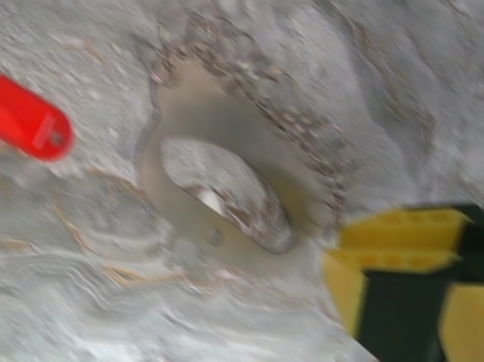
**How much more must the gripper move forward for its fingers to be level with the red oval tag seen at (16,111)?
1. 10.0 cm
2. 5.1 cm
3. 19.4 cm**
1.

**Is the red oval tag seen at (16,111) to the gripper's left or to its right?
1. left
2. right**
1.

